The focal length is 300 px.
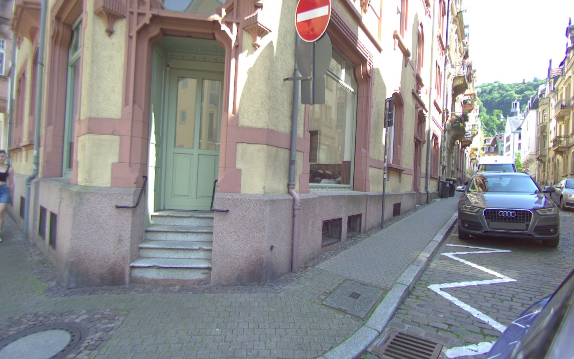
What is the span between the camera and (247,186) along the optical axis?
12.8 feet

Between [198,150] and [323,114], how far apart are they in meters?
5.26

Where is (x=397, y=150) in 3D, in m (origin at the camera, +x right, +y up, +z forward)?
(3.77, 0.83, 9.80)

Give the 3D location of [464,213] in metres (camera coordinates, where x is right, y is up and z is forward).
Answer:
(4.07, -0.81, 6.67)

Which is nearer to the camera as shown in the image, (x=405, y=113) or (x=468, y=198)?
(x=468, y=198)

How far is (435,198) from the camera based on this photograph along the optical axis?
51.1ft

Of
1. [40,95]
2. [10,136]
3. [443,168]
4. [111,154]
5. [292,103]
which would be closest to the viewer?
[111,154]

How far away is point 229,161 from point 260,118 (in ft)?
2.26

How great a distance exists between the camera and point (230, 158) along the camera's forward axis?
12.6 ft

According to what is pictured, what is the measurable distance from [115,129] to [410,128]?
9.65 metres

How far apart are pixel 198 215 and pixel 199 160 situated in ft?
3.02

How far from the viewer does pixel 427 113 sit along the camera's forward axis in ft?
43.0

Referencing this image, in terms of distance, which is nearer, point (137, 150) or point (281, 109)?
point (137, 150)

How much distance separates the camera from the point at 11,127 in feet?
34.9

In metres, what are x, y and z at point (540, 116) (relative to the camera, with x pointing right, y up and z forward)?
(42.90, 9.57, 49.57)

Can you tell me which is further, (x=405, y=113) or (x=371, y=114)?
(x=405, y=113)

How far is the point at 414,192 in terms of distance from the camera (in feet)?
36.2

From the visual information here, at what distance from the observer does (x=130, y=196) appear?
11.8ft

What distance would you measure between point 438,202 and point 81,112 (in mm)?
14183

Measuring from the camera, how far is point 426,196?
43.1 ft

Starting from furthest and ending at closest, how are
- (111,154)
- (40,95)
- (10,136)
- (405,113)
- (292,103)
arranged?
(10,136)
(405,113)
(40,95)
(292,103)
(111,154)

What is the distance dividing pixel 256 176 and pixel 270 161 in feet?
0.88

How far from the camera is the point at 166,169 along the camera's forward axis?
471cm
